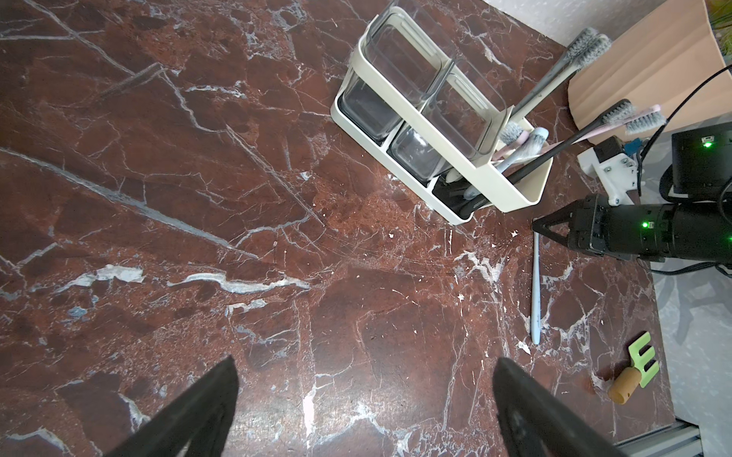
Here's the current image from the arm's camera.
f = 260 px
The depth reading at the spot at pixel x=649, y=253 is 11.5 in.
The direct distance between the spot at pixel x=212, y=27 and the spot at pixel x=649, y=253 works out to 21.3 in.
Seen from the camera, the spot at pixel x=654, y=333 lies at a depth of 20.2 in.
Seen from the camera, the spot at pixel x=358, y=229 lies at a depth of 12.0 in.
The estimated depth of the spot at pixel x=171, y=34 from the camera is 10.2 in.
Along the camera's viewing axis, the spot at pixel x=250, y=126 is 10.9 in out.
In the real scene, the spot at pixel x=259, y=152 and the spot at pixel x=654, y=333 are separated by 30.9 in, point to point.
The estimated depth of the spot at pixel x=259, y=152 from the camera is 10.8 in.
